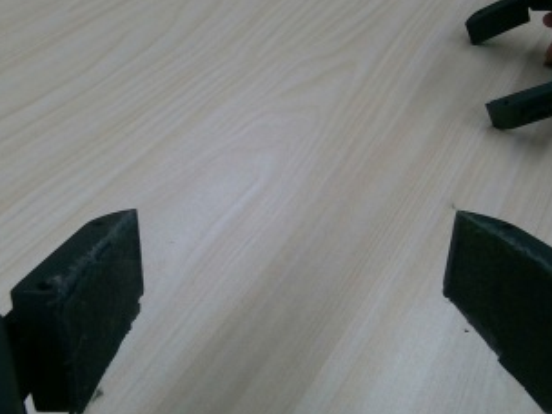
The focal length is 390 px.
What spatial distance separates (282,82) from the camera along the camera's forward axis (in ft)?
0.875

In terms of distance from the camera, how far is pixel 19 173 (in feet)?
0.661

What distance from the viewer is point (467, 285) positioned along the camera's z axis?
0.090 meters

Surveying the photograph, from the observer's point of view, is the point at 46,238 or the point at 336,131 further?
the point at 336,131

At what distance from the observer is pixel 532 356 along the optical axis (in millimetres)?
74

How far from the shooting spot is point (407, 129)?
262mm

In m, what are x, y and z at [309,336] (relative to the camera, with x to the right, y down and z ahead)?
(0.015, 0.060, 0.183)

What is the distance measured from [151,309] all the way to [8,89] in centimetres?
16.6

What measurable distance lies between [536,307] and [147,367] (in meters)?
0.146

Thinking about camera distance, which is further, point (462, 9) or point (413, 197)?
point (462, 9)

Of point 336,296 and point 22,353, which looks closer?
point 22,353

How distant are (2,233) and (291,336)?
5.81 inches

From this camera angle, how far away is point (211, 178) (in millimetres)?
218

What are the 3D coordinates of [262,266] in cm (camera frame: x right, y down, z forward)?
(-0.7, 2.9, 19.7)

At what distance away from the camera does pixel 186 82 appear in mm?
253

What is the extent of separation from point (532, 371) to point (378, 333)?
0.118 meters

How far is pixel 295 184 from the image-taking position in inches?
8.86

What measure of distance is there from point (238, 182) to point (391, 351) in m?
0.115

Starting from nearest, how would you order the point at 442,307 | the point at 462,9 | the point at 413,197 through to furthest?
the point at 442,307 → the point at 413,197 → the point at 462,9

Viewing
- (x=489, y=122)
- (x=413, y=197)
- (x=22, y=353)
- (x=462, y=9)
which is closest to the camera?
(x=22, y=353)

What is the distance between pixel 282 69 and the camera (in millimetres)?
273

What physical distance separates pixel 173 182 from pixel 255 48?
0.128 meters

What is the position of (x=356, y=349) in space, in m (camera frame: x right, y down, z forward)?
(0.037, 0.066, 0.183)
